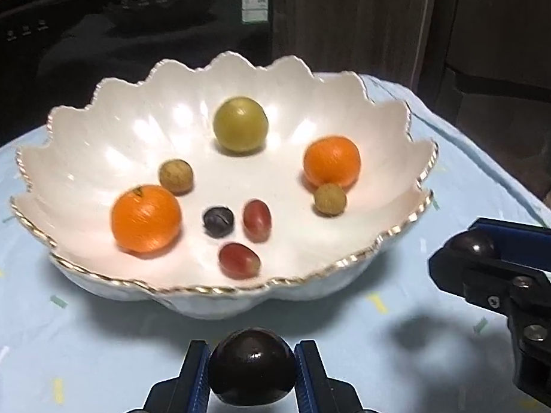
Operator: If someone assumed the dark plum was exactly as large as the green fruit at <239, 124>, would they overestimate or underestimate the size of the dark plum?
Robot: overestimate
Operator: Would recording the width of the green fruit at <239, 124> in place of the width of the dark plum overestimate or underestimate the true width of the dark plum?
Robot: overestimate
